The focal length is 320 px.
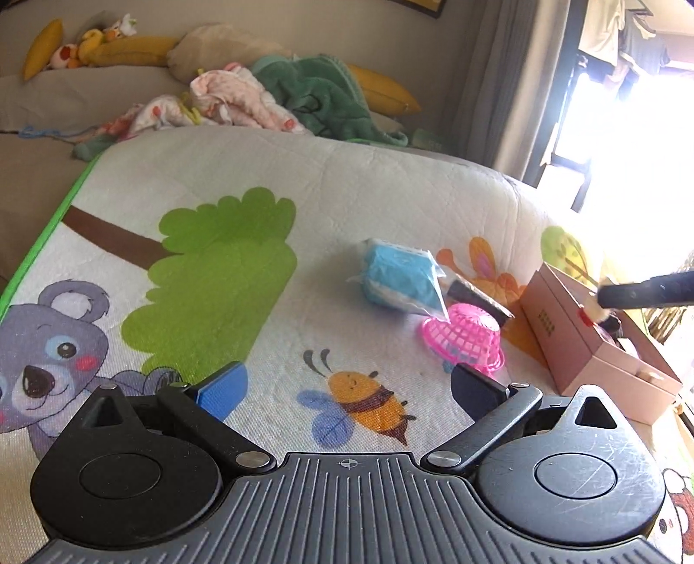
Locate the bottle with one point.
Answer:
(601, 313)

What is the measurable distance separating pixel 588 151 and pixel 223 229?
305.3cm

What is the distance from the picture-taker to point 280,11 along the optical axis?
874mm

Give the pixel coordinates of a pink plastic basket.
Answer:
(466,341)

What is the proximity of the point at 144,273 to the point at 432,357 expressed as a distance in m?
0.236

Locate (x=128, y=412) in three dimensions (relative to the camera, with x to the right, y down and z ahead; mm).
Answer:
(-60, 34, 69)

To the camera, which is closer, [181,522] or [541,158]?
[181,522]

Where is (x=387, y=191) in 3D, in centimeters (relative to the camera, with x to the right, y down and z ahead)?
(5.1, -12.0, 40.0)

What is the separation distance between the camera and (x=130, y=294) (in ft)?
0.622

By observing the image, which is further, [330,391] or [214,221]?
[214,221]

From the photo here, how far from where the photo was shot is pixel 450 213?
1.378 feet

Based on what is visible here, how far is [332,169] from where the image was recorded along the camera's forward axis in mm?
388

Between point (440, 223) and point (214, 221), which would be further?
point (440, 223)

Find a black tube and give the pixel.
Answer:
(477,297)

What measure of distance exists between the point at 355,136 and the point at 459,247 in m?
0.547

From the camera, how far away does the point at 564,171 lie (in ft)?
8.055

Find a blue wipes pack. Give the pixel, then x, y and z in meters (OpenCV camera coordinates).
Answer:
[399, 278], at (0.041, -0.007, 0.258)

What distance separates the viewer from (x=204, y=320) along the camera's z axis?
0.199m

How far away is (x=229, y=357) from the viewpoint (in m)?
0.181

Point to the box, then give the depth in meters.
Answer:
[560,330], 0.296 meters

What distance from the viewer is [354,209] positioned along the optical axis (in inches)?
15.13

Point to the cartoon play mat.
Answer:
[226,269]

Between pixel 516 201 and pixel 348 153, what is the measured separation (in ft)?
0.935
